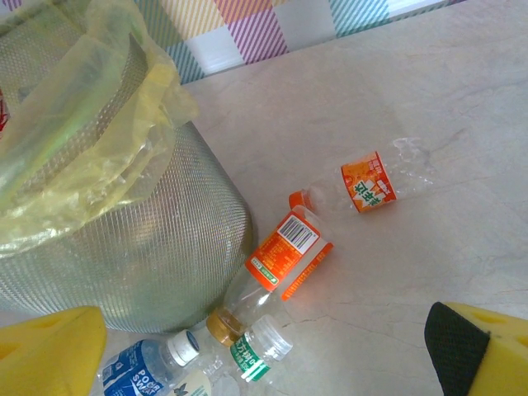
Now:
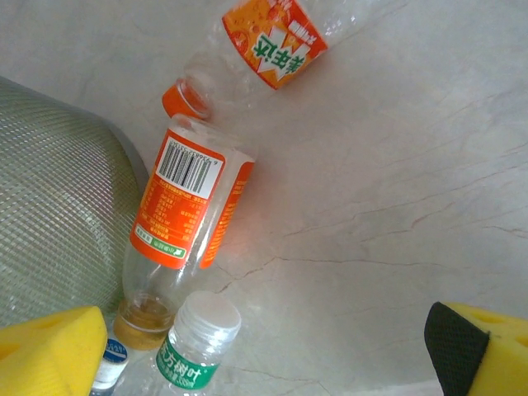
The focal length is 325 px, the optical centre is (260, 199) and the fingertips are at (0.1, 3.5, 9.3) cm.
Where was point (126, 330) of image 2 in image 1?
[217, 324]
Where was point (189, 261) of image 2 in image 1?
[276, 289]
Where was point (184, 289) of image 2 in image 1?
[263, 309]
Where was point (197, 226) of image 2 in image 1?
[290, 268]
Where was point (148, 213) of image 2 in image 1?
[264, 251]
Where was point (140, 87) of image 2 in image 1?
[273, 186]
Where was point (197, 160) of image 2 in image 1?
[305, 231]
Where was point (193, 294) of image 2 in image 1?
[268, 315]
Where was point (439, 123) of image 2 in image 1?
[456, 262]
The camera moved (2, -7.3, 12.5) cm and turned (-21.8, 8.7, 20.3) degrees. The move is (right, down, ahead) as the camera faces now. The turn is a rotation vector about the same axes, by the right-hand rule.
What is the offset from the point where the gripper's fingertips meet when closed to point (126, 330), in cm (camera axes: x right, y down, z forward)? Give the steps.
Match in image 1: (217, 324)
Lens distortion: small
Corrected for the turn = (217, 324) rotated by (21.8, -8.7, -20.3) degrees = (194, 213)
Parallax in y = 213 - 330 = -117 px
Pixels from centre = 213 - 199 = 14 px
Depth = (focal length * move down - pixels from centre * move ahead) / parallax = (325 * (-7.3) - 14 * 12.5) / (-117) = (-2372.5 - 175) / (-117) = -2547.5 / (-117) = 21.8 cm
Right of the camera: about -9.0 cm
Down from the camera: about 8.9 cm
From the fingertips = (right, down, depth) - fingertips = (-9.0, 8.9, 21.8) - (0.1, 3.5, 9.3) = (-9.1, 5.4, 12.5) cm
Is that point where the fingertips would close? no
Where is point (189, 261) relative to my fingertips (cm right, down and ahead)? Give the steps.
Match in image 1: (276, 289)
Lens distortion: small
Corrected for the turn = (276, 289) rotated by (21.8, -8.7, -20.3) degrees = (235, 163)
Parallax in y = 163 - 261 = -98 px
Pixels from centre = 163 - 199 = -36 px
Depth = (focal length * move down - pixels from centre * move ahead) / parallax = (325 * (-7.3) - (-36) * 12.5) / (-98) = (-2372.5 - (-450)) / (-98) = -1922.5 / (-98) = 19.6 cm
Right of the camera = (x - centre x) * depth / focal length = (189 - 260) * 19.6 / 325 = -4.3 cm
Down from the camera = (y - centre y) * depth / focal length = (261 - 199) * 19.6 / 325 = 3.7 cm
From the fingertips = (right, down, depth) - fingertips = (-4.3, 3.7, 19.6) - (0.1, 3.5, 9.3) = (-4.4, 0.2, 10.3) cm
Is that point where the fingertips would close? no
